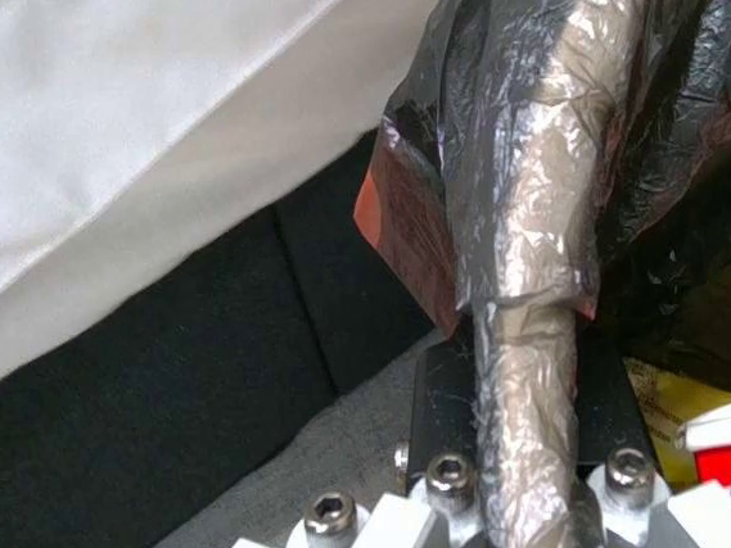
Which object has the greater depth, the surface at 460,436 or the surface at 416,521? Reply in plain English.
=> It's the surface at 460,436.
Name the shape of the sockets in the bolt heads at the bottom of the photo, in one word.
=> Hexagonal
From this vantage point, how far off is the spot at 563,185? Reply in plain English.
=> Close to 3.8 inches.
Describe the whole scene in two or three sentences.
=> A long, rounded form covered in thin, crinkled dark plastic runs down the right side of the view toward the gripper hardware at the bottom. Pale, smooth fabric fills the upper left, with black material and a grey surface below it. Something yellow and a red and white item are partly visible at the lower right.
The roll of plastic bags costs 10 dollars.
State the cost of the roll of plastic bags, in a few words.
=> 10 dollars
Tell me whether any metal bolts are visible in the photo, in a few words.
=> Yes, there are.
